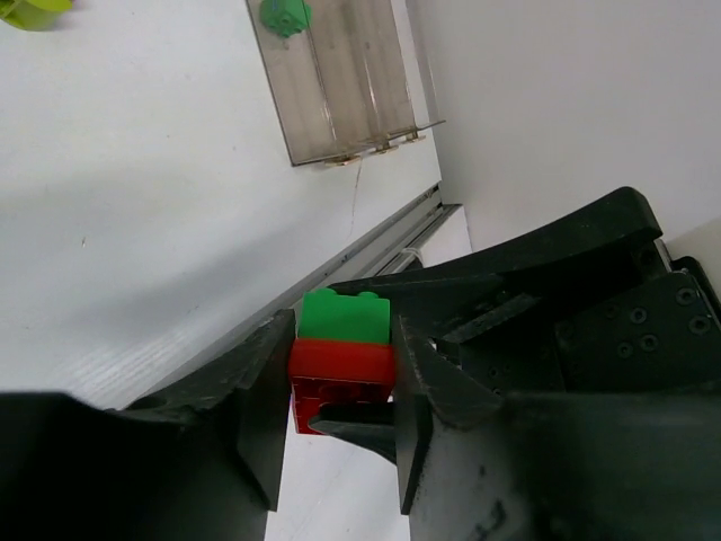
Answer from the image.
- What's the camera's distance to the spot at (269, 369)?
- Looks like 10.4 cm.
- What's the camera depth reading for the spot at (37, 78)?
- The depth is 25.3 cm.
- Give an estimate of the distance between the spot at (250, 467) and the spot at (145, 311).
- Estimated: 25.3 cm.
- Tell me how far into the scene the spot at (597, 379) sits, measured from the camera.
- 15.3 cm, roughly.
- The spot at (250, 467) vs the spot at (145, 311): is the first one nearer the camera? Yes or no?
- Yes.
